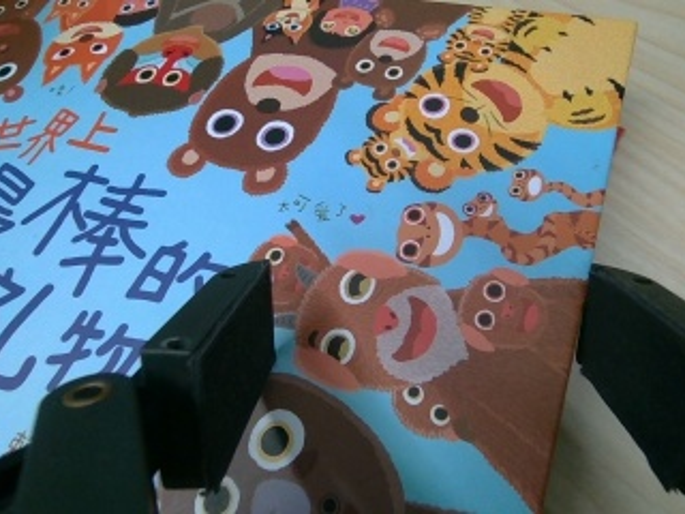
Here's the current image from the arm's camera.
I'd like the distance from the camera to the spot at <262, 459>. Relative to the camera, the spot at <262, 459> sits at a depth of 0.084 m.
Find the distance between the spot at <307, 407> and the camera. The z-distance from the camera to the spot at <307, 407> is 0.086 m.
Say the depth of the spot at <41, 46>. The photo places the spot at <41, 46> at a depth of 0.183 m.
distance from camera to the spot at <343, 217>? Looking through the camera, the spot at <343, 217> is about 0.105 m away.
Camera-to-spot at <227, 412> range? Along the camera's viewing axis, the spot at <227, 412> is 0.072 m out.
